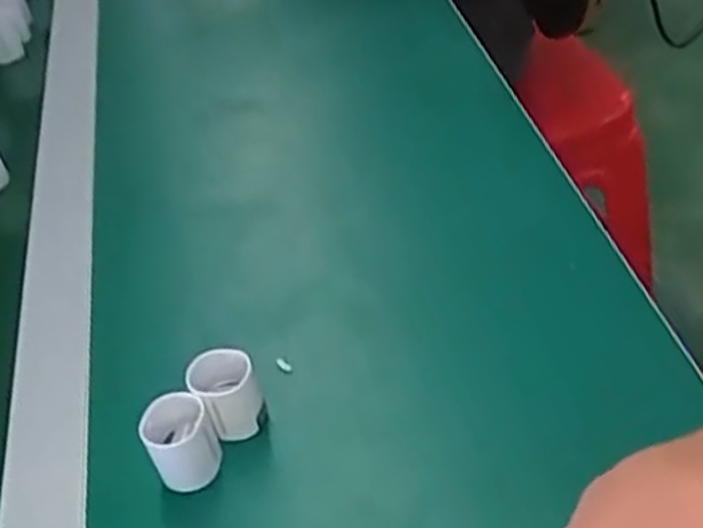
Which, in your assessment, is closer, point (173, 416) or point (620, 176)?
point (173, 416)

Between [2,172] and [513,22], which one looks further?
[513,22]

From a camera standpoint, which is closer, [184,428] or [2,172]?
[184,428]

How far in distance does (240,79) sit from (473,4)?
267 mm

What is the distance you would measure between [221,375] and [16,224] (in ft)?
0.95

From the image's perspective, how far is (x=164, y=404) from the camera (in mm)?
418

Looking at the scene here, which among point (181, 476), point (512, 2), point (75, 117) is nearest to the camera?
point (181, 476)

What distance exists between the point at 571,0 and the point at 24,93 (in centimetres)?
68.2

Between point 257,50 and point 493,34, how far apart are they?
0.29 metres

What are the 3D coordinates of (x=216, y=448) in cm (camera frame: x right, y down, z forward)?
(-6.2, 8.5, 42.0)

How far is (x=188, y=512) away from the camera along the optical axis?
417 mm

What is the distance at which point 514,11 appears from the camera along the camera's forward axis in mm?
1064

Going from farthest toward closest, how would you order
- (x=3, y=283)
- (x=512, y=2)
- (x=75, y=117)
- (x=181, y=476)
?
(x=512, y=2)
(x=75, y=117)
(x=3, y=283)
(x=181, y=476)

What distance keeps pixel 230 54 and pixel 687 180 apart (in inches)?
47.80

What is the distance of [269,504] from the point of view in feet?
1.37

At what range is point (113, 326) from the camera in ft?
1.85

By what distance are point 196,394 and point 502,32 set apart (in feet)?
2.52

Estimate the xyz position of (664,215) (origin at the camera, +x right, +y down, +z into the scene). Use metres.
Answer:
(0.614, -0.096, 1.745)

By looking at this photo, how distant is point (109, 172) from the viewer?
641mm

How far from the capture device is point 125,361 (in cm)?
56.2

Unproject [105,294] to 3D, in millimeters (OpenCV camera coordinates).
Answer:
(-151, 19, 563)

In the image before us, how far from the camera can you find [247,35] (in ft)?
2.89

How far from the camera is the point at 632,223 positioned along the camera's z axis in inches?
44.60
